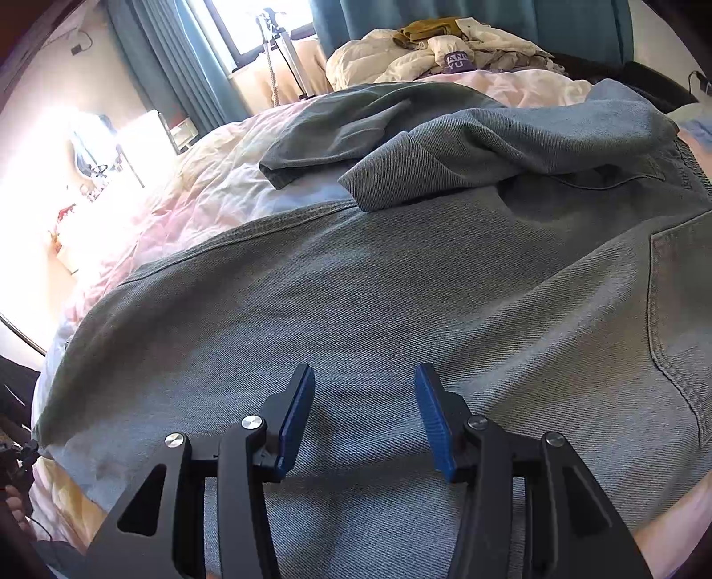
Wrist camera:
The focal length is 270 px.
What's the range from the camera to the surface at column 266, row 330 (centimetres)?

16.5 cm or so.

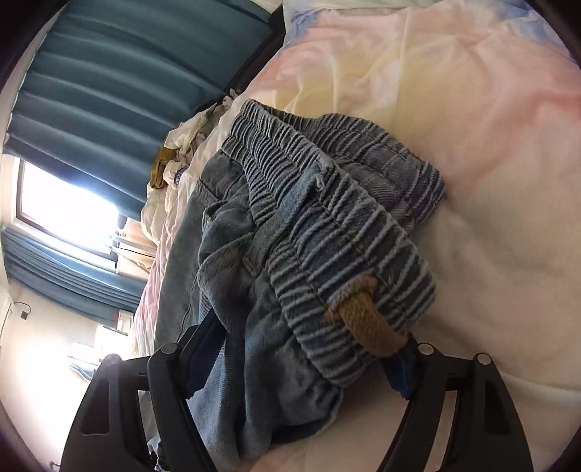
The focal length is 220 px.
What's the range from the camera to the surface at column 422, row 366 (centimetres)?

6.1 cm or so.

